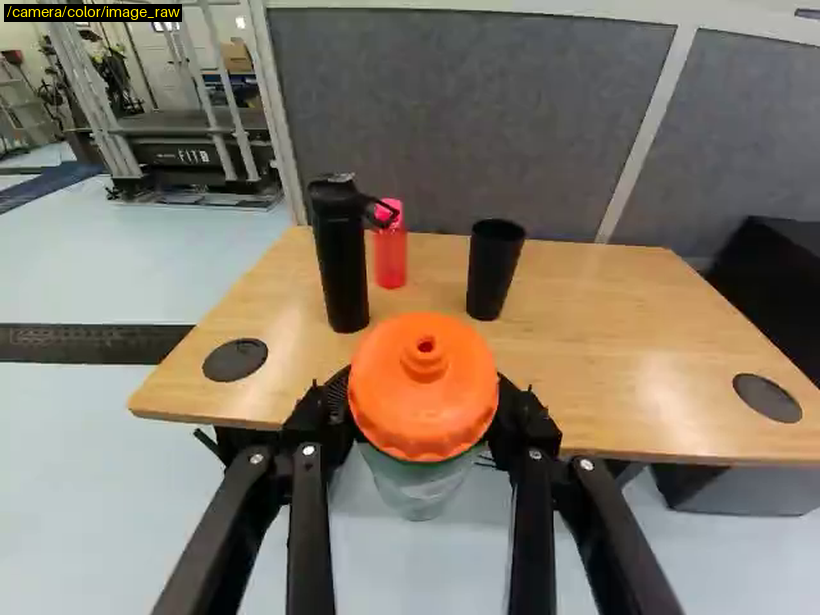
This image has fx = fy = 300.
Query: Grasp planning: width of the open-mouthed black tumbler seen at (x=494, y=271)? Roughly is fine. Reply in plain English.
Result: Somewhere near 8 centimetres.
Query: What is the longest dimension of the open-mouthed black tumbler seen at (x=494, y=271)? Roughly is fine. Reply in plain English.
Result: I'd guess 18 centimetres.
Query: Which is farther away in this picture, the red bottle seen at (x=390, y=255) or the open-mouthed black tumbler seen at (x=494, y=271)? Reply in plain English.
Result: The red bottle is farther.
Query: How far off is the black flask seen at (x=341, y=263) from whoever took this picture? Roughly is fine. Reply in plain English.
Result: Maybe 45 centimetres.
